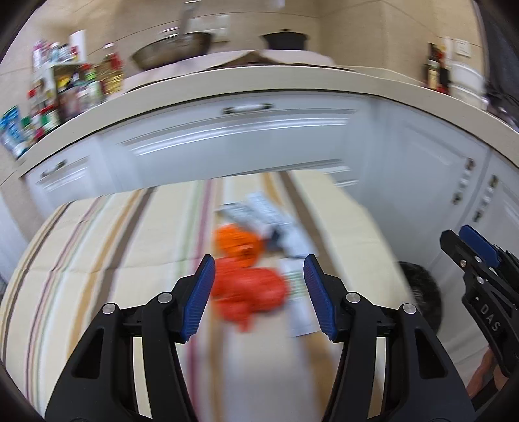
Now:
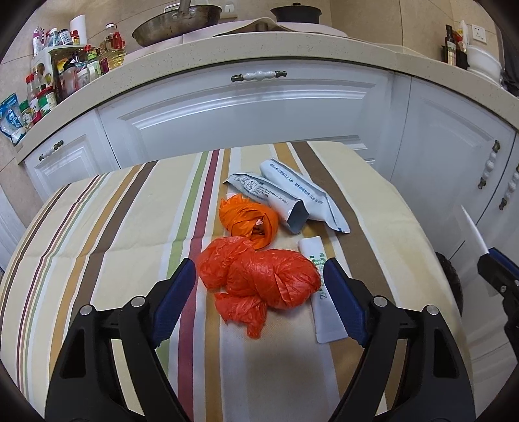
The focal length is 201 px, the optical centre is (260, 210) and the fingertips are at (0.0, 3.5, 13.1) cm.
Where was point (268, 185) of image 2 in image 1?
[254, 215]
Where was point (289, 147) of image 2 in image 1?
[273, 178]
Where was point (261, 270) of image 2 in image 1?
[250, 282]
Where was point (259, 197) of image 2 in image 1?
[247, 226]
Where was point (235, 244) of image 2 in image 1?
[228, 263]
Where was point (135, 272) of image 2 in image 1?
[145, 286]
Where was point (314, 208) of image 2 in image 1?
[290, 236]
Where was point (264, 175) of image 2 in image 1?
[252, 206]
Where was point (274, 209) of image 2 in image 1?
[259, 235]
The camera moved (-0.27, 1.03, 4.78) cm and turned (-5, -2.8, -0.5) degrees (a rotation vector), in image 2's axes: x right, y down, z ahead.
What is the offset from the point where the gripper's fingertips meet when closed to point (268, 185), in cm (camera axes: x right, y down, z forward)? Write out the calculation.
In image 1: (254, 215)
Lens distortion: too large to triangulate
Estimated depth ~ 19.7 cm
Right of the camera = (x - centre x) * depth / focal length = (268 - 260) * 19.7 / 201 = 0.8 cm
Down from the camera = (y - centre y) * depth / focal length = (185 - 210) * 19.7 / 201 = -2.5 cm
From the fingertips = (right, down, depth) - fingertips = (0.8, -2.5, 19.7) - (0.0, 3.5, 13.1) = (0.8, -6.0, 6.6) cm
Between the fingers? no
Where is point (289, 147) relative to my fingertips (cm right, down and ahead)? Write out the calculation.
In image 1: (273, 178)
Lens distortion: too large to triangulate
Estimated depth ~ 32.5 cm
Right of the camera ~ 4.9 cm
Down from the camera ~ -10.5 cm
From the fingertips = (right, down, depth) - fingertips = (4.9, -10.5, 32.5) - (0.0, 3.5, 13.1) = (4.9, -14.0, 19.4) cm
Between the fingers? no
